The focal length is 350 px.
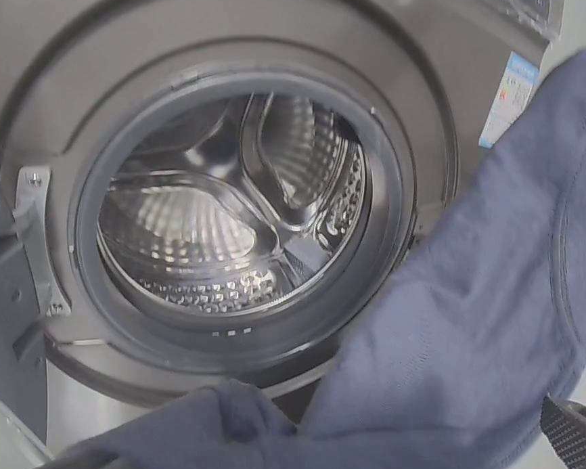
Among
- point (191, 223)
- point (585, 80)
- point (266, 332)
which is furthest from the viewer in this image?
point (191, 223)

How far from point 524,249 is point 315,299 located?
0.323m

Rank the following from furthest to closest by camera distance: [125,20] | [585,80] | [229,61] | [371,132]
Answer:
[371,132] → [229,61] → [125,20] → [585,80]

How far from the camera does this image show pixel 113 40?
208 mm

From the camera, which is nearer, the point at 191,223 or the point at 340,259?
the point at 340,259

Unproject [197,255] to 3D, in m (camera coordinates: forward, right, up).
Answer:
(0.620, -0.168, -0.036)

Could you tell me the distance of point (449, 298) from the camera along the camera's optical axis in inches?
6.00

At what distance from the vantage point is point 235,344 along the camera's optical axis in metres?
0.412

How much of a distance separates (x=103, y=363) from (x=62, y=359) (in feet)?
0.133

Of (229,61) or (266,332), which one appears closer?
(229,61)

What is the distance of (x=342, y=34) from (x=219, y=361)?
348mm

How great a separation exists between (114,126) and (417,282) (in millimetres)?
222

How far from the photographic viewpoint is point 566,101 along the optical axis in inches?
5.74

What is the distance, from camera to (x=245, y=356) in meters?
0.395

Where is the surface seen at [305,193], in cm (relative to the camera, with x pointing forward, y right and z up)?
(68.5, 2.3, 7.9)

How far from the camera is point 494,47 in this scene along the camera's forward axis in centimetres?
29.2

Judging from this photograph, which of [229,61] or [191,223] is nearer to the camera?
[229,61]

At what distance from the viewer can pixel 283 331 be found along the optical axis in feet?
1.401

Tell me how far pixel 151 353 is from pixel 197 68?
269 mm

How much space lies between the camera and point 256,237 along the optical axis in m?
0.683

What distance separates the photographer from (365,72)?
279mm

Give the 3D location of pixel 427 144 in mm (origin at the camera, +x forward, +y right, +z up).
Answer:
(339, 137, 95)

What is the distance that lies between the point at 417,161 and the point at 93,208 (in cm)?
30.1
